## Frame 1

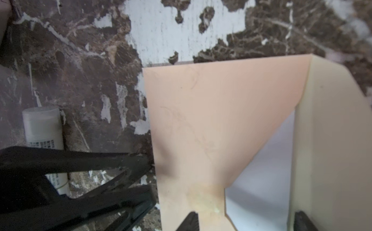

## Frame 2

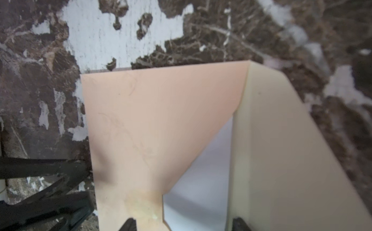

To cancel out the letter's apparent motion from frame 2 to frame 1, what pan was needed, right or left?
Right.
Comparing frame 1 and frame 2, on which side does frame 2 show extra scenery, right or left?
Right.
